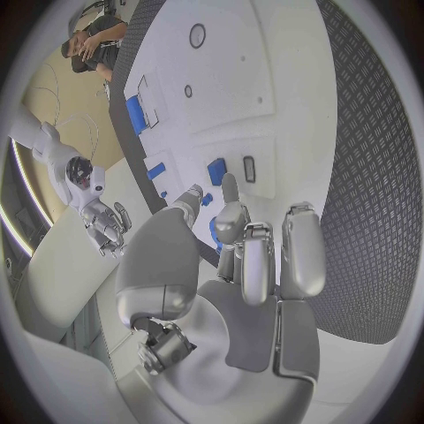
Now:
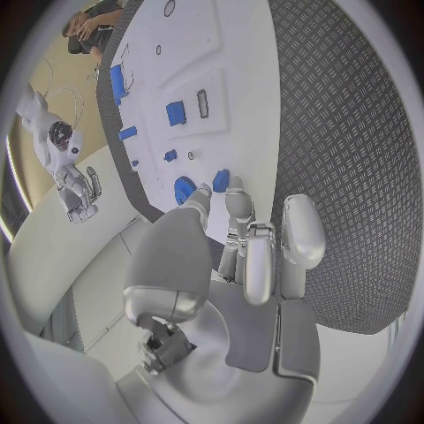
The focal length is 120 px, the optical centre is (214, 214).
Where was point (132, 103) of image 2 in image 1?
[157, 139]
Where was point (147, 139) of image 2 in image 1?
[178, 178]
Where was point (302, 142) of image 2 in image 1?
[339, 216]
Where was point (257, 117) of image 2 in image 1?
[305, 193]
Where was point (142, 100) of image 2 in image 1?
[170, 139]
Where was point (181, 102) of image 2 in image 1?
[222, 159]
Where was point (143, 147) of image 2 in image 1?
[174, 184]
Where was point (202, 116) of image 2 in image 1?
[248, 179]
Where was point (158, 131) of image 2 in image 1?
[192, 175]
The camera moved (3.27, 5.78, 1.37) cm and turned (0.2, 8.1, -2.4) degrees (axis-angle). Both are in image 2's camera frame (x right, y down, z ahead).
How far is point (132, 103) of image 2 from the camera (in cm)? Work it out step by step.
Same point in image 1: (157, 139)
Lens distortion: too large to triangulate
Depth by eye ≈ 17.3 cm
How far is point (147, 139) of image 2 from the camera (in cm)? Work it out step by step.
Same point in image 1: (178, 178)
Lens distortion: too large to triangulate
Depth by eye ≈ 19.1 cm
